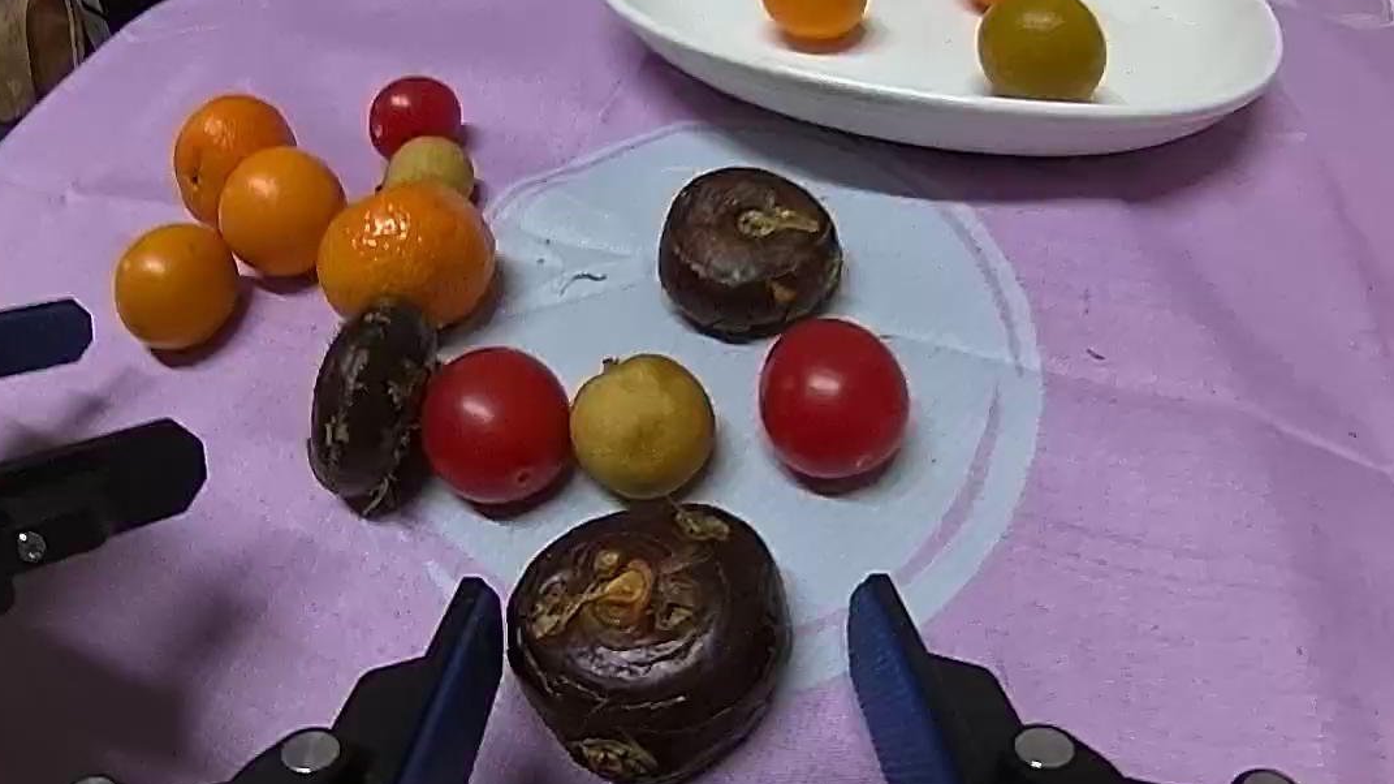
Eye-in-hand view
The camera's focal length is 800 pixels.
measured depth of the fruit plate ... 23.0 cm
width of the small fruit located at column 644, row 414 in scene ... 2.5 cm
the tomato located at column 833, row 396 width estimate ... 2.7 cm
